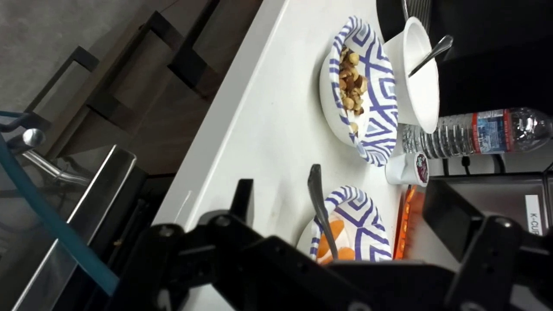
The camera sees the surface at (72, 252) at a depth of 7 inches.
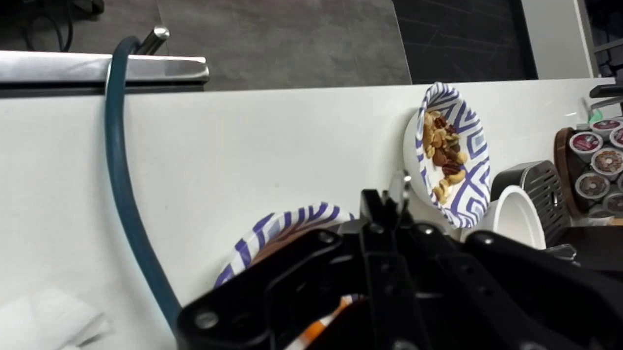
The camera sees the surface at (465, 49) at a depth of 101 inches.
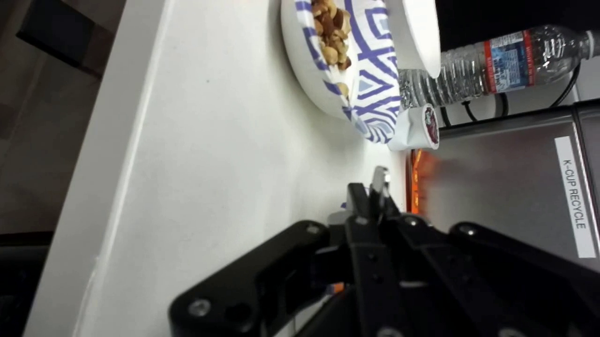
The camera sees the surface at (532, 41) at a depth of 13 inches.
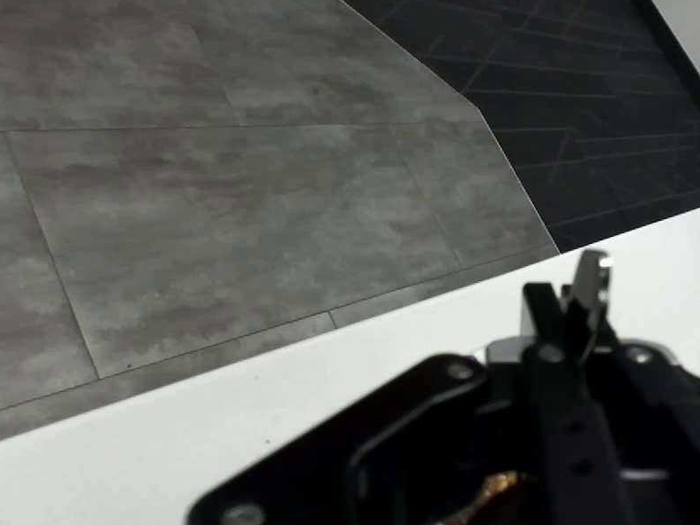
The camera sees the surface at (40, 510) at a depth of 7 inches.
